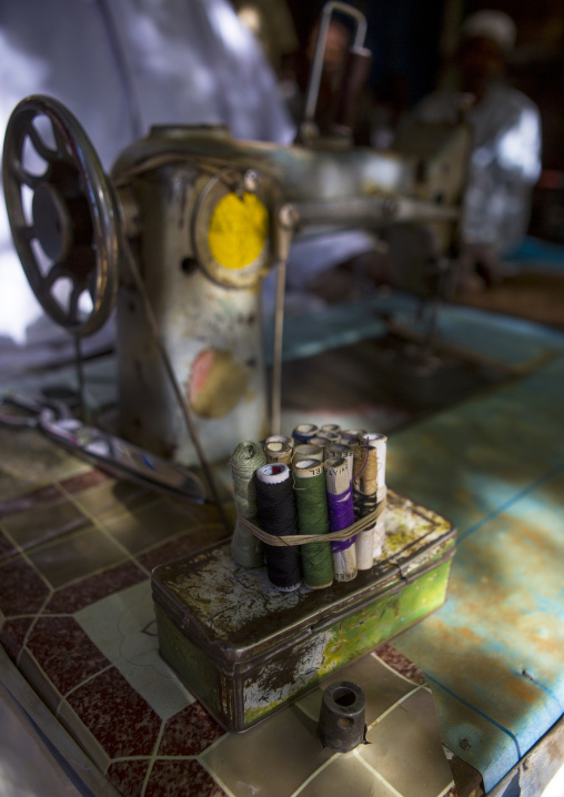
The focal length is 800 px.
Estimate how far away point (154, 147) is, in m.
0.46
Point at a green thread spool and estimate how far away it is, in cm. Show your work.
Position in the image: (313, 522)
Endpoints: (306, 460), (320, 588)
Apparent size = √((320 − 306)² + (588 − 460)²) = 129 px
Real size ≈ 5.7 cm
Depth = focal length × real size ÷ apparent size = 800 × 5.7 ÷ 129 = 35.3 cm
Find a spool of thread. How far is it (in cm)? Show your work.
Position in the image: (364, 500)
Endpoints: (364, 440), (364, 569)
Apparent size = 569 − 440 = 129 px
Real size ≈ 5.9 cm
Depth = focal length × real size ÷ apparent size = 800 × 5.9 ÷ 129 = 36.6 cm
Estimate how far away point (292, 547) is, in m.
0.35
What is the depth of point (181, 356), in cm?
49.6
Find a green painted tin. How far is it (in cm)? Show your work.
Position in the image: (296, 625)
Endpoints: (168, 661), (450, 563)
Apparent size = √((450 − 168)² + (661 − 563)²) = 299 px
Real size ≈ 13.3 cm
Depth = focal length × real size ÷ apparent size = 800 × 13.3 ÷ 299 = 35.6 cm
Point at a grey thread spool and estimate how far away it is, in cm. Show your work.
Position in the image: (279, 524)
Endpoints: (271, 463), (286, 591)
Apparent size = √((286 − 271)² + (591 − 463)²) = 129 px
Real size ≈ 5.6 cm
Depth = focal length × real size ÷ apparent size = 800 × 5.6 ÷ 129 = 34.7 cm
